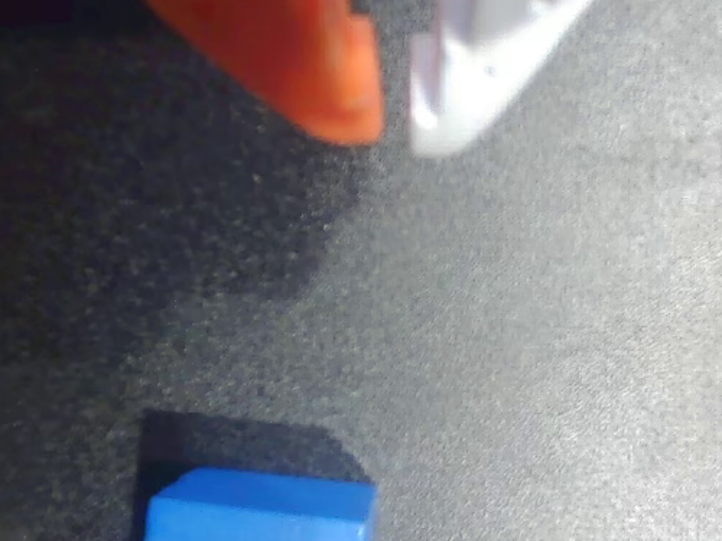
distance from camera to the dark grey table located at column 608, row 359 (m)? Approximately 0.154 meters.
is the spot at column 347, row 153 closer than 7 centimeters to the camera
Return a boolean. False
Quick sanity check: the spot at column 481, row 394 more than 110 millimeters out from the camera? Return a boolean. True
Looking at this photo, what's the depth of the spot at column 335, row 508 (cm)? Depth: 13.6 centimeters.
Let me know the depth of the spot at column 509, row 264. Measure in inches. That's 6.2 inches.
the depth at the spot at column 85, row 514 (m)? Depth: 0.157 meters.
